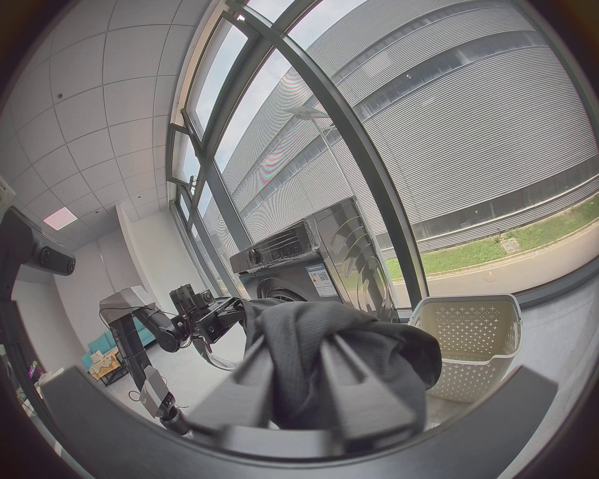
* **point <404, 269> distance from viewpoint:** 59.2 centimetres
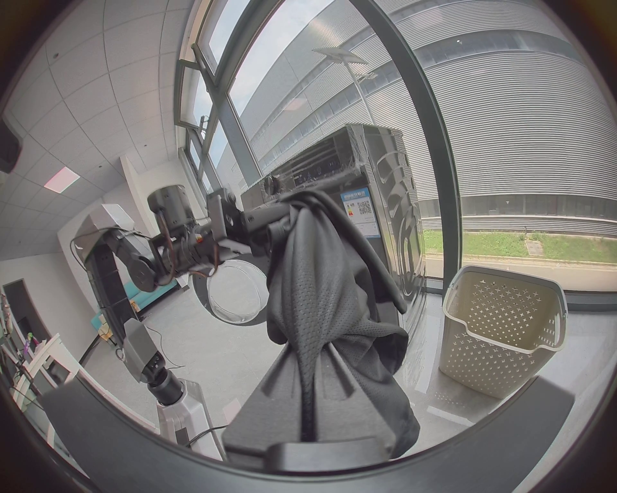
* **point <437, 150> distance from viewpoint:** 39.3 centimetres
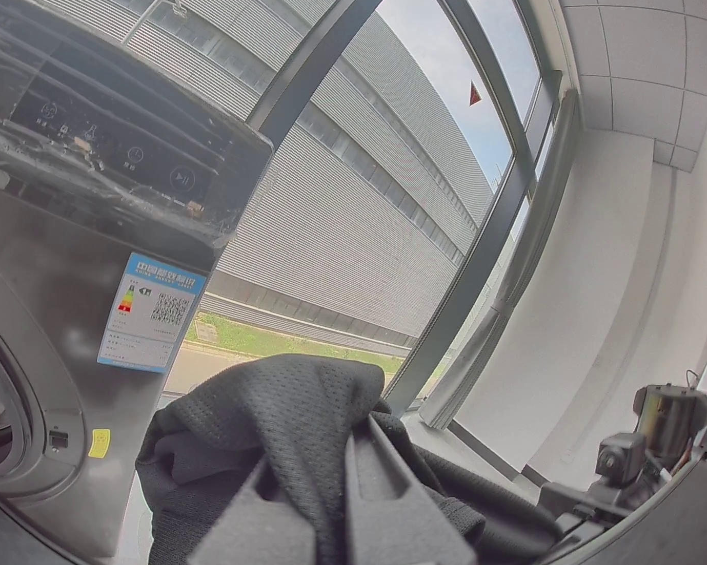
* **point <487, 443> distance from viewpoint:** 176.8 centimetres
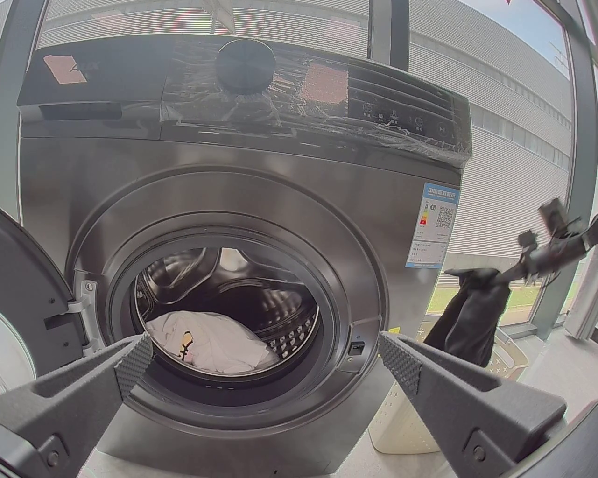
* **point <357, 80> distance from viewpoint:** 22.0 centimetres
